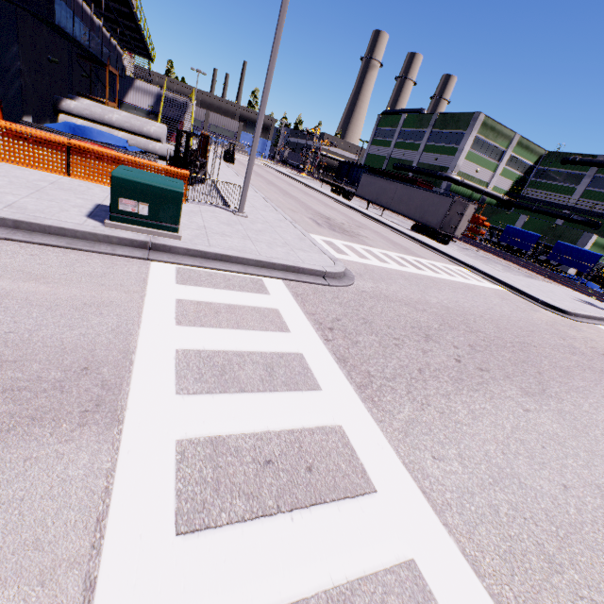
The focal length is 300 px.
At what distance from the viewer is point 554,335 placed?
10.4 metres

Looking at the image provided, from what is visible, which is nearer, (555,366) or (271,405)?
(271,405)

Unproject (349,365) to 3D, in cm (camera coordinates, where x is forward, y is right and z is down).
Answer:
(491, 77, 104)

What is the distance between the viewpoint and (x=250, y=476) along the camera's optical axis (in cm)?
278

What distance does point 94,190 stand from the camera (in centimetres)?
847

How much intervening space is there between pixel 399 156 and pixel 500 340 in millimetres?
53715

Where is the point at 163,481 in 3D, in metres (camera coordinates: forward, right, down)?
(2.52, -1.15, 1.50)

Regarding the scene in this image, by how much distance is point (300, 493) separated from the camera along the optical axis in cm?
278

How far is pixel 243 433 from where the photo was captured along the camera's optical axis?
3.17m

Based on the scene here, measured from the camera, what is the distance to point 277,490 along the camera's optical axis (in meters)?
2.74

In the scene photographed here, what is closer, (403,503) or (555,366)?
(403,503)

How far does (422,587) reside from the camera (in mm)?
2395

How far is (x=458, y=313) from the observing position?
9.28m

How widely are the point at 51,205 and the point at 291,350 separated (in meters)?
6.19

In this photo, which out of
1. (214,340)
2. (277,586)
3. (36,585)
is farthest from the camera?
(214,340)

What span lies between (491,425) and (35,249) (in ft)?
26.3

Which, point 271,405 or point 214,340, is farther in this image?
point 214,340

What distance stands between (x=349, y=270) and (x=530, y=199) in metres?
50.3

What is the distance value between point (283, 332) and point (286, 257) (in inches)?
138

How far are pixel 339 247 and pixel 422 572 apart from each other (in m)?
11.1

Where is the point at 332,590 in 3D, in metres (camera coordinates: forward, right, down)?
(2.21, 0.22, 2.11)

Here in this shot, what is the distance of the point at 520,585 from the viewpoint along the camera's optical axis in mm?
2633

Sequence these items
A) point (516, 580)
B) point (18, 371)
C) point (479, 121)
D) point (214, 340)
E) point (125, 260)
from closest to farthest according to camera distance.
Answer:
point (516, 580) → point (18, 371) → point (214, 340) → point (125, 260) → point (479, 121)
